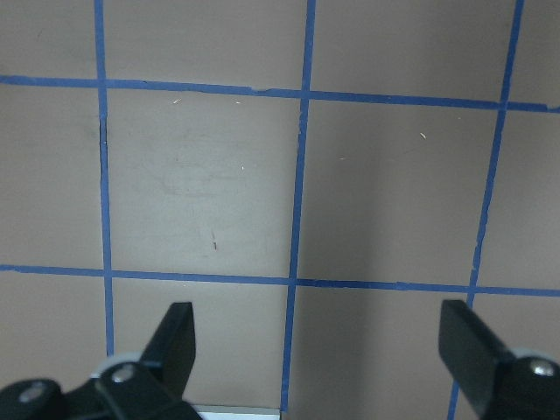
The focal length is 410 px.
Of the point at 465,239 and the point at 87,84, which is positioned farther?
the point at 465,239

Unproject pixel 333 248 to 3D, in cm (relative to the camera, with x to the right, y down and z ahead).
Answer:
(6.0, 5.1, 52.9)

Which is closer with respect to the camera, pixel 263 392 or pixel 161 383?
pixel 161 383

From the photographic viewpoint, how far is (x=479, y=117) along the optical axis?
49.7 cm

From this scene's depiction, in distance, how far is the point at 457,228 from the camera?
0.527 metres

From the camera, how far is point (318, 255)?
53.1 centimetres

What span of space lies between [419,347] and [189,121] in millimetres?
427

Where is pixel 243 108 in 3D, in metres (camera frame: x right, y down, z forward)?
(-0.052, -0.119, 0.490)

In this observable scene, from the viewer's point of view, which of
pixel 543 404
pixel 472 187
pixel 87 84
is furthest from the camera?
pixel 472 187

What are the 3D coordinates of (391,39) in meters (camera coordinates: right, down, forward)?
(0.121, -0.197, 0.476)

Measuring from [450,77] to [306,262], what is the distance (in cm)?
28.6

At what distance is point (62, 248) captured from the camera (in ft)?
1.713

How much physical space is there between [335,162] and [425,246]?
162mm

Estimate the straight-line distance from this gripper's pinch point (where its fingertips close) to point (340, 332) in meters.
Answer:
0.421

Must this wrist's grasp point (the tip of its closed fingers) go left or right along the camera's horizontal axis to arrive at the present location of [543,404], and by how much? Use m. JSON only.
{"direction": "right", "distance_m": 0.042}

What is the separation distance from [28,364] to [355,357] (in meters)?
0.448

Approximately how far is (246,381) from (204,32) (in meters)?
0.455

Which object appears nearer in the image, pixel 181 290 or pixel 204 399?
pixel 181 290

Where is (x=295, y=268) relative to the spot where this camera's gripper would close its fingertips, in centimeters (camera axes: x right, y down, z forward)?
(-0.1, 3.9, 37.5)

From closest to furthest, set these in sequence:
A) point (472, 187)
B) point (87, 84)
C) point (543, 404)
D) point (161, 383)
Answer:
point (543, 404)
point (161, 383)
point (87, 84)
point (472, 187)

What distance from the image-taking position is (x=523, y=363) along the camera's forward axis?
102 mm

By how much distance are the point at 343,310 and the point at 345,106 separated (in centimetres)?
26.5

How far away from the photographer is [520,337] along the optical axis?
563mm

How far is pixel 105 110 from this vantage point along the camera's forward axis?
48.7 centimetres

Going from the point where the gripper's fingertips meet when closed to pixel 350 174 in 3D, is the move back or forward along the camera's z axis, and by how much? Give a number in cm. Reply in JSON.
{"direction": "forward", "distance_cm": 35.0}

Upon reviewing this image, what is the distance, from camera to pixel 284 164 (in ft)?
1.655

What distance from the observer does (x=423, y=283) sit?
0.543m
